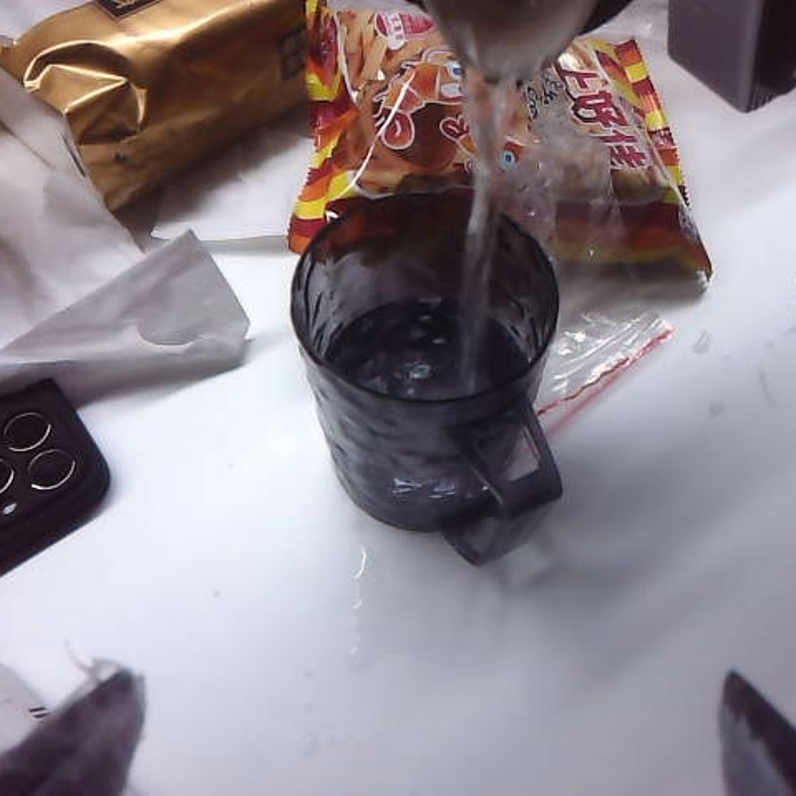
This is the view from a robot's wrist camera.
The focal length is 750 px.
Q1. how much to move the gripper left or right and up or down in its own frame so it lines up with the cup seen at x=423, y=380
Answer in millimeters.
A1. left by 19; down by 48

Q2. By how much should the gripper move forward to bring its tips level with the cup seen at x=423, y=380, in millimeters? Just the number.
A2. 179

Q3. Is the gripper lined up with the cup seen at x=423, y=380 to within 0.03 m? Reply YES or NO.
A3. NO

